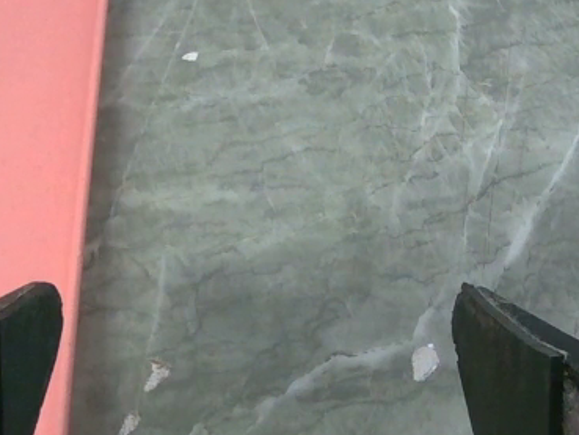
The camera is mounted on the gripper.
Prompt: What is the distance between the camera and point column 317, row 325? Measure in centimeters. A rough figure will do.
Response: 20 cm

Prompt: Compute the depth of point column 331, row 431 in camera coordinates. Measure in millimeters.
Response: 190 mm

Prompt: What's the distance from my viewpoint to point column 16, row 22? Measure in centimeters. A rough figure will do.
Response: 24 cm

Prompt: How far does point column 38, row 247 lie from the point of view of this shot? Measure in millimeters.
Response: 206 mm

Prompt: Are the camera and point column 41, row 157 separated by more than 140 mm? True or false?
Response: true

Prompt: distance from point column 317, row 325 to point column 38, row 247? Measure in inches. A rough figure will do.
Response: 3 in

